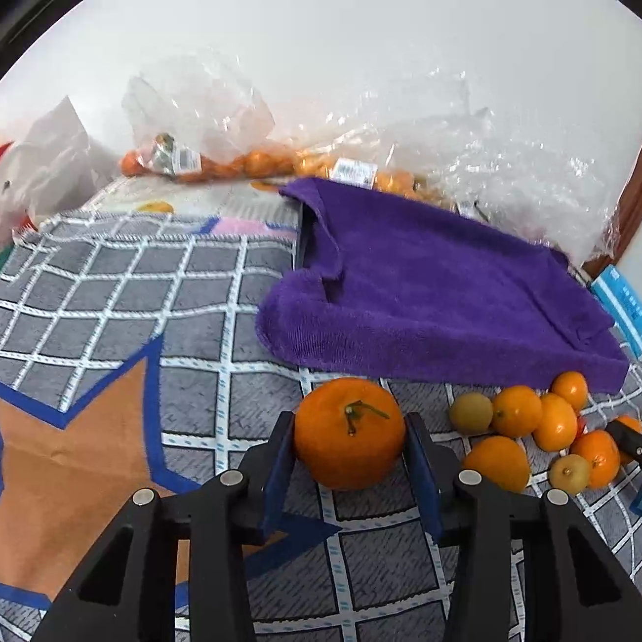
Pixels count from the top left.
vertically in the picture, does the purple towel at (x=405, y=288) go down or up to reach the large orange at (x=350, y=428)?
down

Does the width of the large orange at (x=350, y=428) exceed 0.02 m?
Yes

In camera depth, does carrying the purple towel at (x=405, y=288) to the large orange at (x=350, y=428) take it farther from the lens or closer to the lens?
closer

